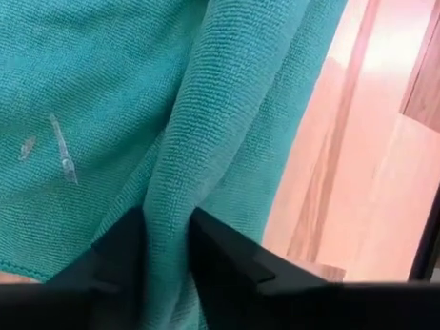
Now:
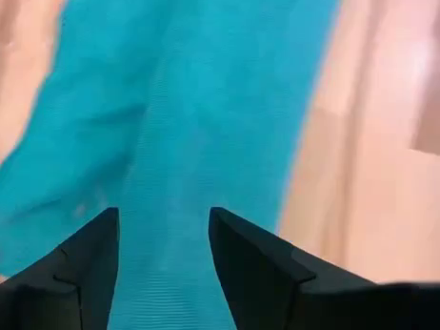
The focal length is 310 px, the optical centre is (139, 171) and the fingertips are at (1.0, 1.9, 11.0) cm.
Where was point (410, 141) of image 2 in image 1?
[401, 105]
